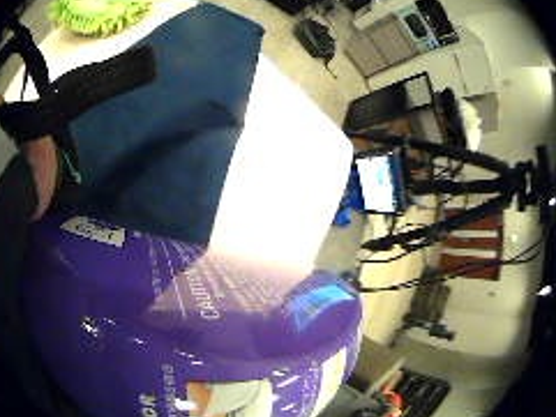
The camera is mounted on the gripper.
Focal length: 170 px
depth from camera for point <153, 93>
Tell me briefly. Depth: 10 cm.
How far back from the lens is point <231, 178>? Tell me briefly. Estimated at 21 cm.
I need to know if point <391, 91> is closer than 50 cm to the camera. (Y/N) N
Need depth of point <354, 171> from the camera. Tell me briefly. Its depth is about 34 cm.
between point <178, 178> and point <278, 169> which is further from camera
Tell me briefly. Point <278, 169> sits farther back.
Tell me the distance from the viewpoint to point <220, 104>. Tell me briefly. 16 cm.
